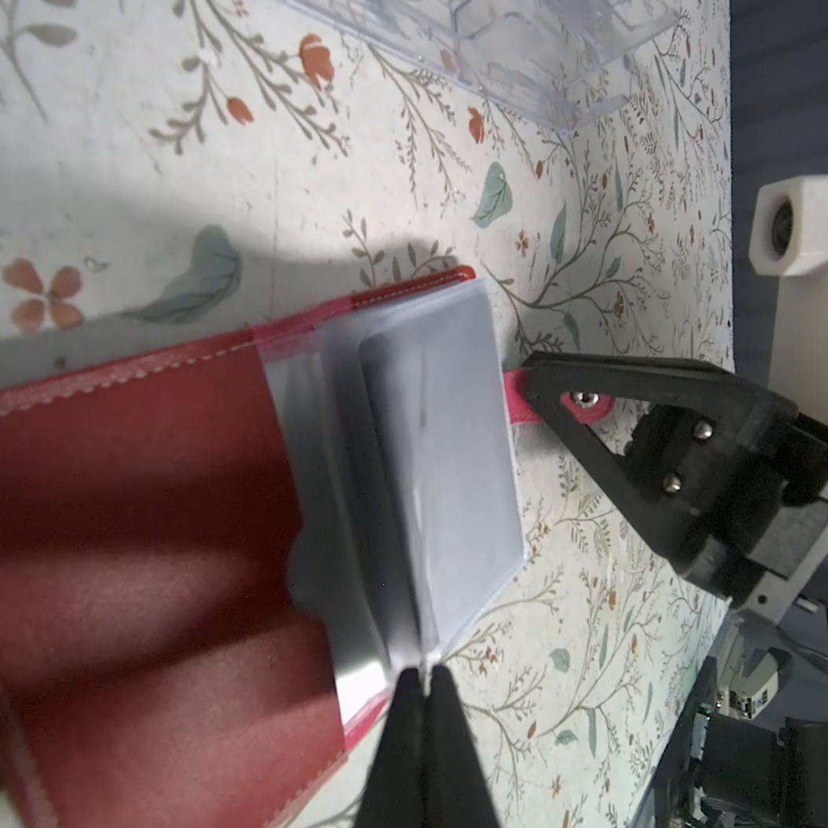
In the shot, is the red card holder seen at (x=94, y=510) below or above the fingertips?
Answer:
In the shot, the red card holder seen at (x=94, y=510) is above the fingertips.
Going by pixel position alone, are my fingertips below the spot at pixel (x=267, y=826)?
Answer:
No.
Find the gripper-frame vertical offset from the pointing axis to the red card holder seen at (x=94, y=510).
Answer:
Move the gripper 1.3 inches up.
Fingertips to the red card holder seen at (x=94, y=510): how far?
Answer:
I'd put it at 2.5 inches.
